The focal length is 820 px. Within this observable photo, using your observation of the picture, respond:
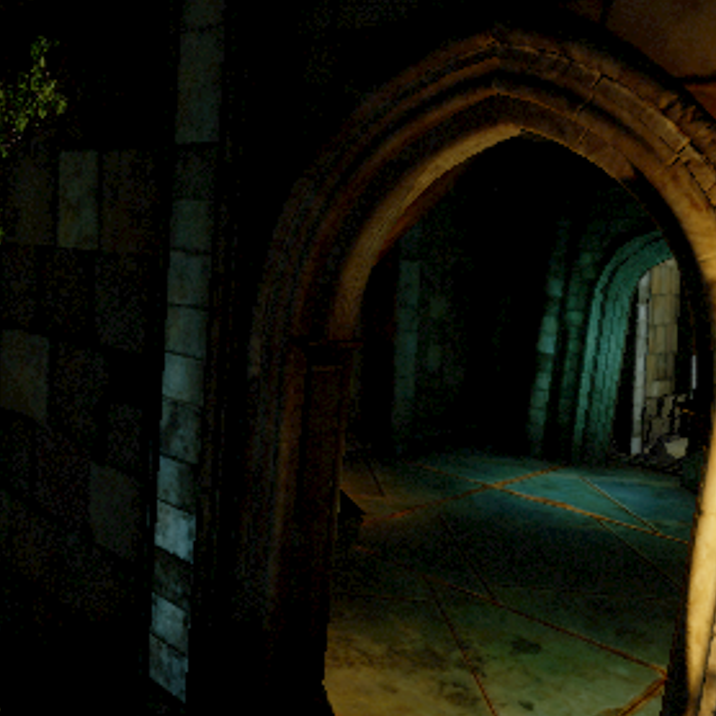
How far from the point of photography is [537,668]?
7.87m

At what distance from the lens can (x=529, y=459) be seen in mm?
16051

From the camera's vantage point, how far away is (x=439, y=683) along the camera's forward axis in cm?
732

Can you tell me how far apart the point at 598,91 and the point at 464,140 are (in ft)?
2.50

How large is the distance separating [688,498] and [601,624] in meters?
6.14

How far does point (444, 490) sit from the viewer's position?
1337 centimetres

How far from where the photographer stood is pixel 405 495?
12.8 metres

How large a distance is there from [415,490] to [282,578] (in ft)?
27.2

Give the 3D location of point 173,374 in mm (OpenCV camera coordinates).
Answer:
(-1202, 113, 5127)

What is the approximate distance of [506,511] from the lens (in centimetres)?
1264

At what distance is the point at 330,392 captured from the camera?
4.94 m

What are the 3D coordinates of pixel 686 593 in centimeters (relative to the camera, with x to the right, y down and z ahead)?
(124, 93, 348)

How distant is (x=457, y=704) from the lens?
23.0ft

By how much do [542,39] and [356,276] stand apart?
1.61 m

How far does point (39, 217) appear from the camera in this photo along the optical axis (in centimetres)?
651

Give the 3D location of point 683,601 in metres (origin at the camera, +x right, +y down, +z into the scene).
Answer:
(1.23, 0.97, 3.49)
